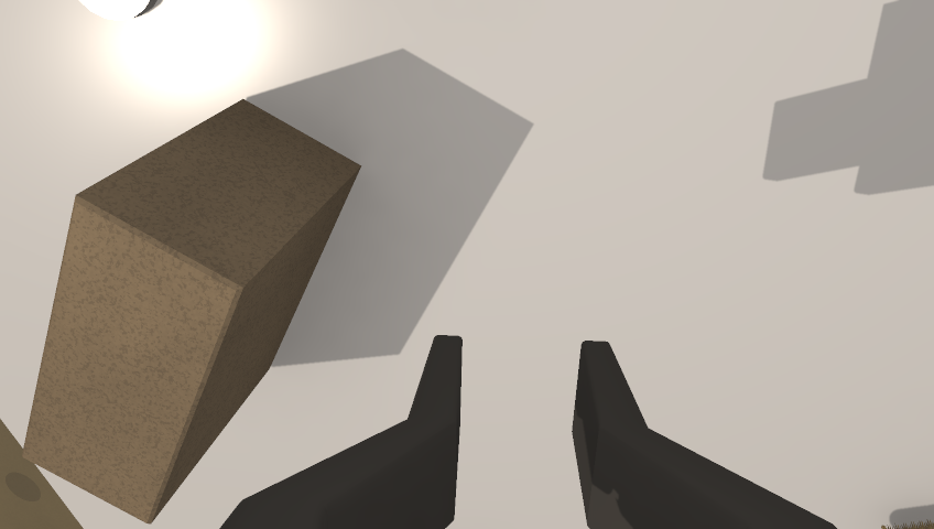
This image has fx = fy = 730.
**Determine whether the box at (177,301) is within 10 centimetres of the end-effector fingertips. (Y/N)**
Y.

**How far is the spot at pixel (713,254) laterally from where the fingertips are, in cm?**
4.9 centimetres right.

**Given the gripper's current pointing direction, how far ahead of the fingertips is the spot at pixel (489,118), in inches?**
About 3.0 inches.

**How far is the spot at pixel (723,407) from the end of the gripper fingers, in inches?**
About 4.1 inches.

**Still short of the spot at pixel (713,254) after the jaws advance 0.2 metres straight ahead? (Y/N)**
N.

